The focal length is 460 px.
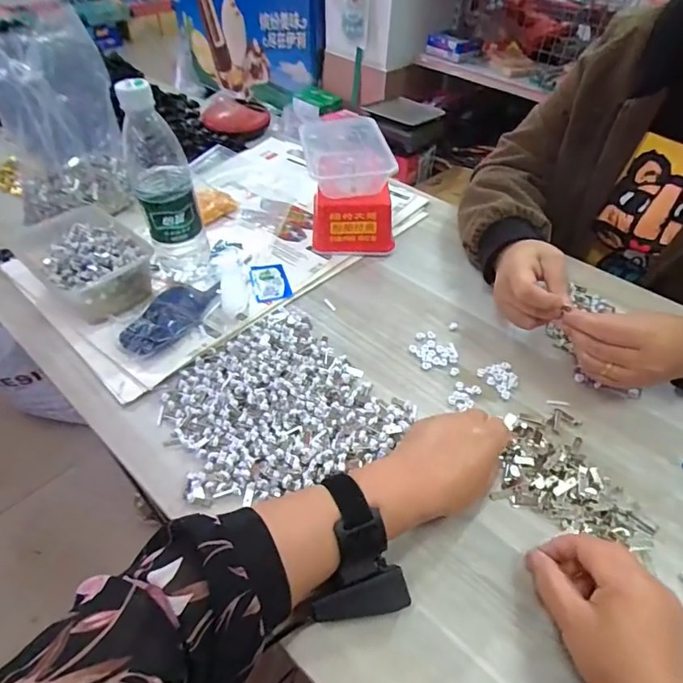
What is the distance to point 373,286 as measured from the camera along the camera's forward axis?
59.5 cm

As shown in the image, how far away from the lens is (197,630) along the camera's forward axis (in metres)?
0.259

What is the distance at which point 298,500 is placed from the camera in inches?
12.68

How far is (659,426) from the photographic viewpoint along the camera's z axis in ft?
1.538

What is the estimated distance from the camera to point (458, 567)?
0.370m

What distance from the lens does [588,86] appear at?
61.2 centimetres

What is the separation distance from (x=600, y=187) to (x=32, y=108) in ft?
2.357

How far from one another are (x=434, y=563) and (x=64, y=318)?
445 millimetres

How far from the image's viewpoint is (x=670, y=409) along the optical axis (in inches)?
19.00

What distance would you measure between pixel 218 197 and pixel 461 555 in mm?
562

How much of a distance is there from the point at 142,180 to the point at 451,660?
0.521 metres

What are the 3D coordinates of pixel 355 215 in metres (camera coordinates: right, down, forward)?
(0.018, -0.162, 0.591)

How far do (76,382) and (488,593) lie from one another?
0.429 m

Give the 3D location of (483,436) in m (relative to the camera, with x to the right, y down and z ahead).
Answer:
(0.118, 0.079, 0.381)

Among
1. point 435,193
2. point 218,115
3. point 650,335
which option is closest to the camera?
point 650,335

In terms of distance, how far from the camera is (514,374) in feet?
1.634

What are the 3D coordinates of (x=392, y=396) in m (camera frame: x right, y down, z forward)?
(0.052, 0.058, 0.477)

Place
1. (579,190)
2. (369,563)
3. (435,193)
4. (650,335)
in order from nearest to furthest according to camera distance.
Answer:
(369,563) → (650,335) → (579,190) → (435,193)

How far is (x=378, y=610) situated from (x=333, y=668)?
0.048 metres

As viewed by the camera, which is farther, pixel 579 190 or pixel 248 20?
pixel 248 20

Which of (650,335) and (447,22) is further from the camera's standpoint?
(447,22)

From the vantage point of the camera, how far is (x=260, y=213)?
2.266 feet
